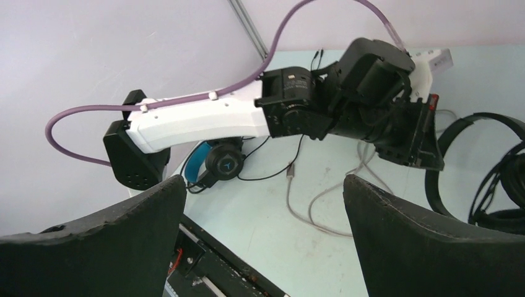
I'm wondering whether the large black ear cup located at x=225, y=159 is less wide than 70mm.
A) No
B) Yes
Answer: A) No
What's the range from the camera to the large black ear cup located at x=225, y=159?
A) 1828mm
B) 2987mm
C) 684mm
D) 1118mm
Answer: C) 684mm
